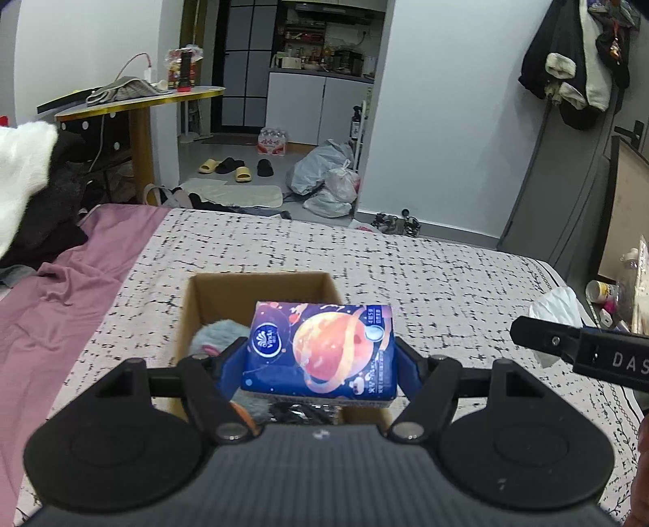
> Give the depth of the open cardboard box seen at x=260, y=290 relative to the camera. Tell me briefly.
Close to 326 mm.
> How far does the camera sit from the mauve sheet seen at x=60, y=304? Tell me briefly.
Estimated at 348 mm.
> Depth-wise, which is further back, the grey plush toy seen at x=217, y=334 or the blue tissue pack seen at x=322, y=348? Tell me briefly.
Looks like the grey plush toy.
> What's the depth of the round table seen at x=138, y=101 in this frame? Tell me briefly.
Maybe 531 mm.
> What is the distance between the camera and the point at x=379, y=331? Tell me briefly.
Close to 135 mm.
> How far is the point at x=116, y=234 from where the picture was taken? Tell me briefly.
Roughly 508 mm from the viewpoint.
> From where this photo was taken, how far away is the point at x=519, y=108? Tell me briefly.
The camera is 1125 mm from the point at x=519, y=108.
